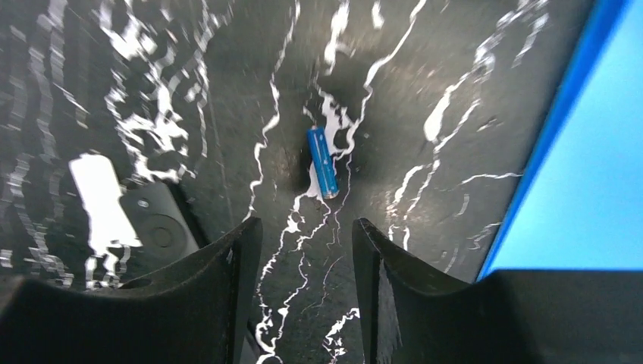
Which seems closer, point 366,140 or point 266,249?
point 366,140

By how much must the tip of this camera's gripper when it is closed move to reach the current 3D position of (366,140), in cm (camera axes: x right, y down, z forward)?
(3.4, -4.4, 4.4)

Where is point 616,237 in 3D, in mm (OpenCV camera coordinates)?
(171, 30, 189)

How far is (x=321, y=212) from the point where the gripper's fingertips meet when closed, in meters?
0.06

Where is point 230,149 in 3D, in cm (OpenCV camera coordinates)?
(-5.6, -2.2, 20.2)

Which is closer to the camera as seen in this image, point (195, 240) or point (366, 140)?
point (366, 140)

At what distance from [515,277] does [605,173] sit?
0.19m

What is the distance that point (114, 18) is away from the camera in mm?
184

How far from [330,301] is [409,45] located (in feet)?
0.56

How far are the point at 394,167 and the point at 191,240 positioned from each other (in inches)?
5.39

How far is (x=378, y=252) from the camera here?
9.8 centimetres

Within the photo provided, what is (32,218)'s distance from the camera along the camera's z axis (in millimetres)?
232

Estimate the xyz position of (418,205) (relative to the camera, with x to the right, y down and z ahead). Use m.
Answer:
(0.060, 0.012, 0.203)

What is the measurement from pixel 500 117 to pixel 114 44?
8.79 inches

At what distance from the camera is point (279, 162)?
20.2 cm

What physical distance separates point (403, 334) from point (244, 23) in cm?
17.5

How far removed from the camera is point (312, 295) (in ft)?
0.76

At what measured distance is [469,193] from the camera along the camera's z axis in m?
0.20

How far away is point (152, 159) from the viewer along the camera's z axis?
20.9 cm

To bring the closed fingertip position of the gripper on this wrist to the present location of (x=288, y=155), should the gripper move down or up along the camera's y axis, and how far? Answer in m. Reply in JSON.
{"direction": "up", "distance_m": 0.036}

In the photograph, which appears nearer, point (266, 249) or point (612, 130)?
point (612, 130)

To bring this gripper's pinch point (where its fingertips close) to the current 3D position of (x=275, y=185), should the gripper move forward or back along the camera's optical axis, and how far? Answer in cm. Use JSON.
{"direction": "forward", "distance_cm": 5.8}

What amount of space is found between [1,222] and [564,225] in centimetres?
37.6

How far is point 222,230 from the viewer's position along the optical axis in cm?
22.1

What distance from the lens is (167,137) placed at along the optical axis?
0.20 meters
